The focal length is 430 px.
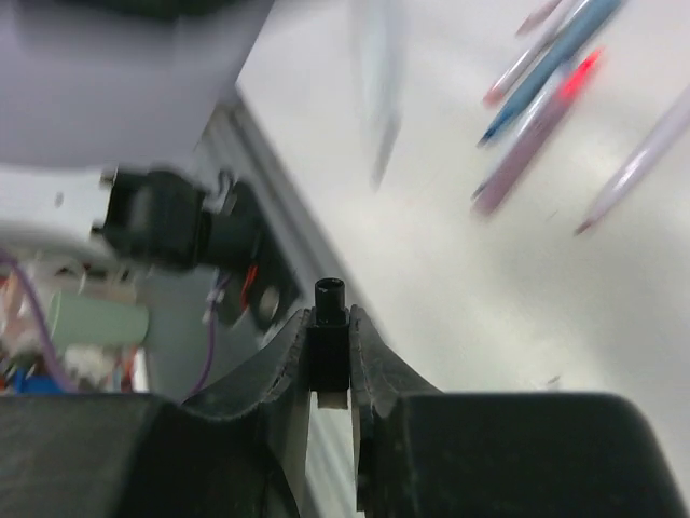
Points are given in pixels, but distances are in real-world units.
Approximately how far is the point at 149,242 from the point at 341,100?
21.4 centimetres

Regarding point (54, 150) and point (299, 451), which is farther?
point (54, 150)

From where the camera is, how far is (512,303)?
9.37 inches

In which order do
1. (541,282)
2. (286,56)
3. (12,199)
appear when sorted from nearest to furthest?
(541,282) < (12,199) < (286,56)

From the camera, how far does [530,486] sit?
0.098ft

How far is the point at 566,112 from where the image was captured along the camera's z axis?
234 mm

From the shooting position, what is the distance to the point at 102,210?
35.3 cm

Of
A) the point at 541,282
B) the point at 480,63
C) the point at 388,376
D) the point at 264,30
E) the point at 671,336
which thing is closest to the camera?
the point at 388,376

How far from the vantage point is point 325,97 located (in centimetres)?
42.2

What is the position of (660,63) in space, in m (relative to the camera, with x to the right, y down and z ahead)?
(0.151, -0.096, 0.203)

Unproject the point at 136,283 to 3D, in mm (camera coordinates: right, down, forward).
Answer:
(-371, 37, 745)

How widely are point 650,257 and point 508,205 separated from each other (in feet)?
0.26

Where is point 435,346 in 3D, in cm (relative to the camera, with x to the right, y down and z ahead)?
(5.6, 5.4, 27.2)

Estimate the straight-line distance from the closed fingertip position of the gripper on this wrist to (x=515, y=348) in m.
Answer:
0.13

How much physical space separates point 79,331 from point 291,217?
1.261ft

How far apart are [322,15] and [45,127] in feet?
1.32

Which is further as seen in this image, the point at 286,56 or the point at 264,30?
the point at 264,30

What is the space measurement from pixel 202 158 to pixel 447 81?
0.45 metres

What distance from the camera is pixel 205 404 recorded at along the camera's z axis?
0.07 m

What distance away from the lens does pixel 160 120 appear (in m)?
0.62

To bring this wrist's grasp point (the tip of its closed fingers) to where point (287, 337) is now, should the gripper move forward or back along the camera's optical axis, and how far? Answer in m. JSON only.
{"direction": "back", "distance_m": 0.037}

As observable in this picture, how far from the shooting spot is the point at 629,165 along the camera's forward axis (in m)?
0.20

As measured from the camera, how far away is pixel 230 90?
0.62 metres

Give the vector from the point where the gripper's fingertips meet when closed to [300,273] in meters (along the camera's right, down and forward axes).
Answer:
(-0.038, -0.008, 0.247)

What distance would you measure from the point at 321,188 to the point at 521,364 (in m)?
0.24

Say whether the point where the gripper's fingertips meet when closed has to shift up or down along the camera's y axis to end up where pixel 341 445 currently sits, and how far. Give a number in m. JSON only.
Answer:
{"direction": "down", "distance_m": 0.117}

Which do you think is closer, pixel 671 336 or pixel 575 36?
pixel 671 336
